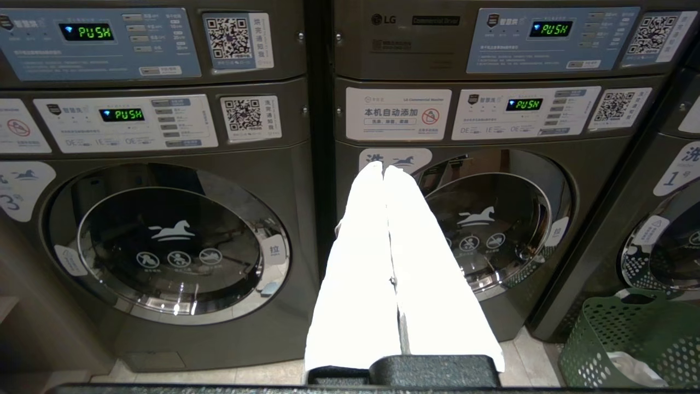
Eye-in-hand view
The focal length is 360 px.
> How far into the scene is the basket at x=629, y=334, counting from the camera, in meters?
~1.180 m
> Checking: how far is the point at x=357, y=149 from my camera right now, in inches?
~28.2 in
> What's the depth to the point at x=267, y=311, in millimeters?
~1035 mm
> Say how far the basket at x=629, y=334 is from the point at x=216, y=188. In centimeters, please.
~137.4 cm
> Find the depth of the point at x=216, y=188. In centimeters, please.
~75.4 cm
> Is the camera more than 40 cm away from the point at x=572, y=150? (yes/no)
Yes
